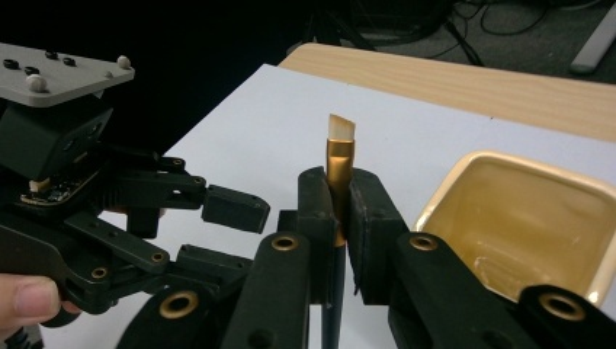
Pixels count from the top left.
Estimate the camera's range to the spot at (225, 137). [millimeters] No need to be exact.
~487mm.

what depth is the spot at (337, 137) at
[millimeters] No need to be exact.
~97mm.

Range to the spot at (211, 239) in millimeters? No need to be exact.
~371mm.

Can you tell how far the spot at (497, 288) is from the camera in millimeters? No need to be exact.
~238mm.

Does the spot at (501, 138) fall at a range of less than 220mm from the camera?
No.

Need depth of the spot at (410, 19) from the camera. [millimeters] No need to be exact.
~1562mm.

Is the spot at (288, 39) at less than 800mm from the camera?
No.

